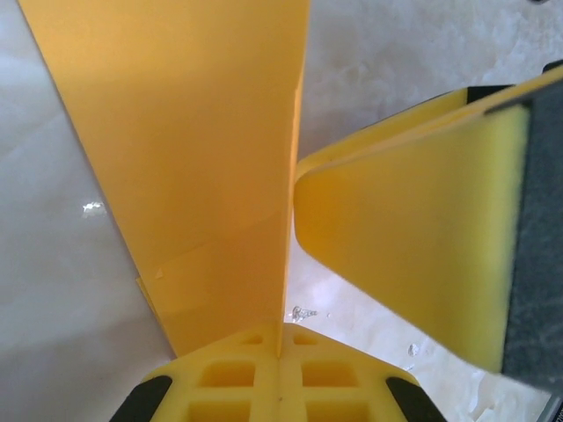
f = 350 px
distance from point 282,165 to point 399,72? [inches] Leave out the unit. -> 3.5
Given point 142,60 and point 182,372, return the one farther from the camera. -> point 142,60
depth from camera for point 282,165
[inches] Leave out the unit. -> 5.0
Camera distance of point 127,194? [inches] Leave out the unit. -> 3.7
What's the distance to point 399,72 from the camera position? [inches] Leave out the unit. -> 6.7
